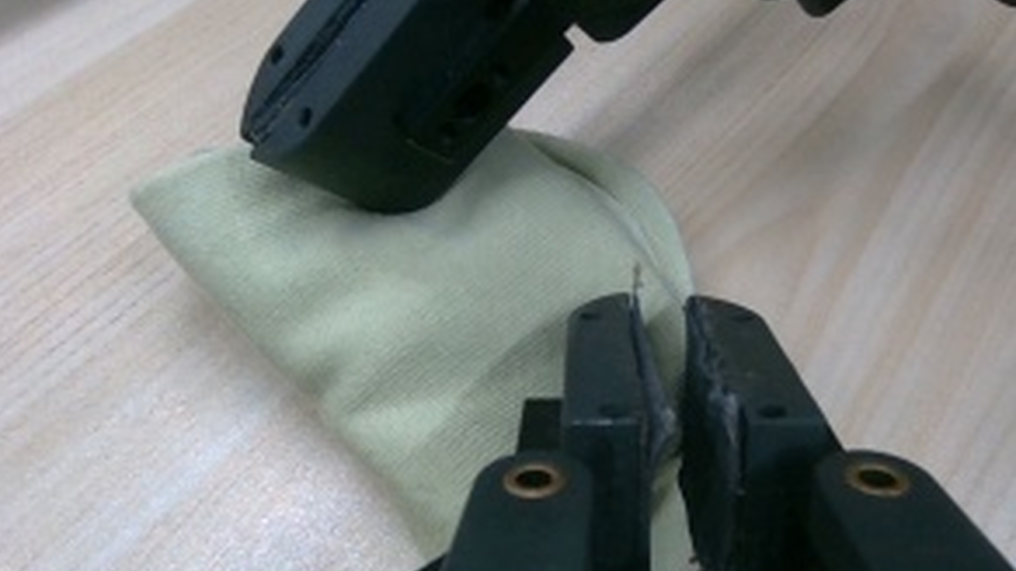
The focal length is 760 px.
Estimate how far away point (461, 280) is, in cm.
9.5
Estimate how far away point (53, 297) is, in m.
0.125
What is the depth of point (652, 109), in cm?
16.0
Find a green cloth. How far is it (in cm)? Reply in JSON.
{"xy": [436, 297], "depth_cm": 9.4}
